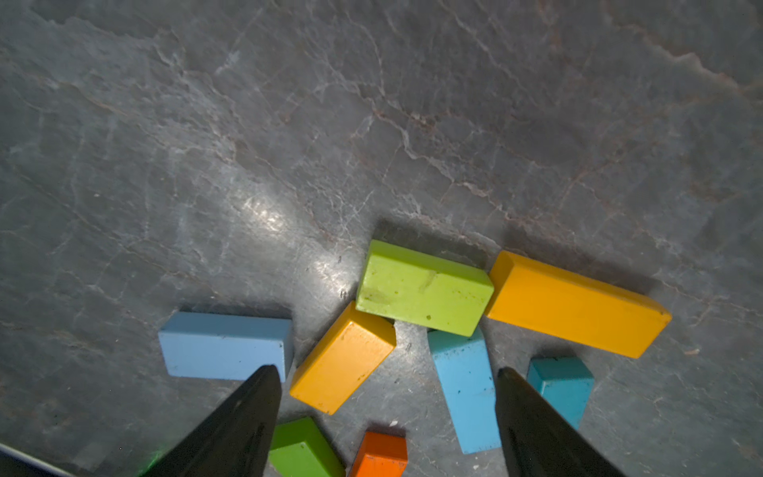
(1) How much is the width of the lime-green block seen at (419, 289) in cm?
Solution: Approx. 3.2 cm.
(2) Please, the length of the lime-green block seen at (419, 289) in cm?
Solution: Approx. 6.0 cm.
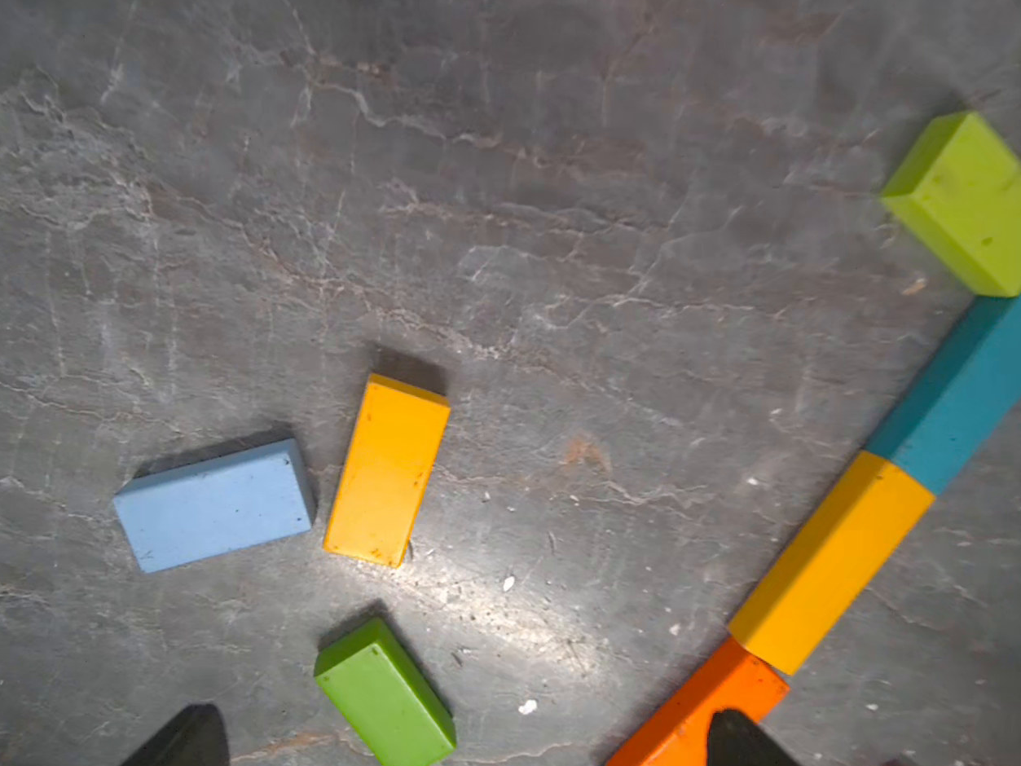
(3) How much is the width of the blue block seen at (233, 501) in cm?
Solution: Approx. 3.0 cm.
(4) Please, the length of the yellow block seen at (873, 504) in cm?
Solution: Approx. 8.9 cm.
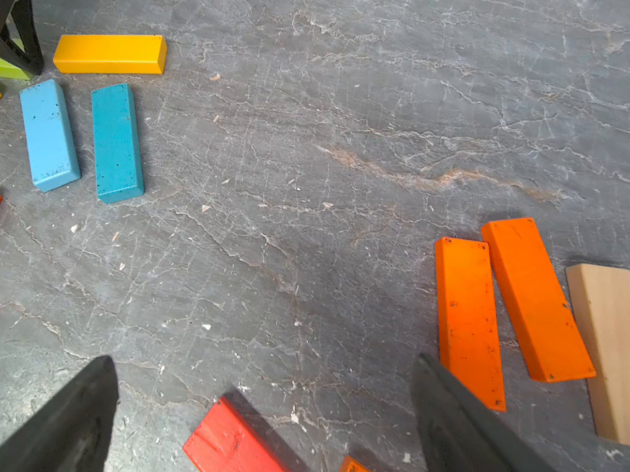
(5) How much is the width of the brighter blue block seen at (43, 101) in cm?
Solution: Approx. 3.4 cm.
